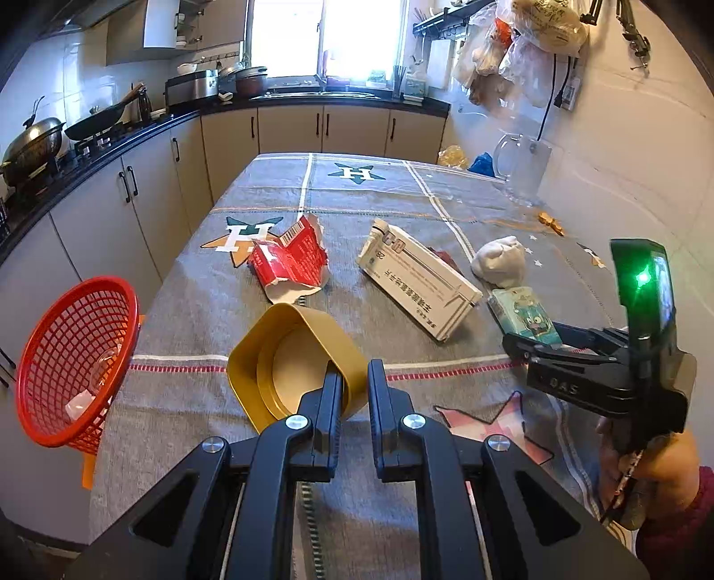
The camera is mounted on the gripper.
Could you check which is nearer to the camera, the spot at (251, 300) or the spot at (239, 75)?
1: the spot at (239, 75) 2: the spot at (251, 300)
2
How far is the spot at (313, 514) from me, looking through this camera?
1: 2 inches 2: 5 inches 3: 3 inches
2
Please identify which of the spot at (327, 168) and the spot at (555, 264) is nearest the camera.
1: the spot at (555, 264) 2: the spot at (327, 168)
1
Judging from the image, how far is the spot at (251, 300) from the spot at (327, 168)?
1: 3 inches 2: 14 inches 3: 7 inches
2
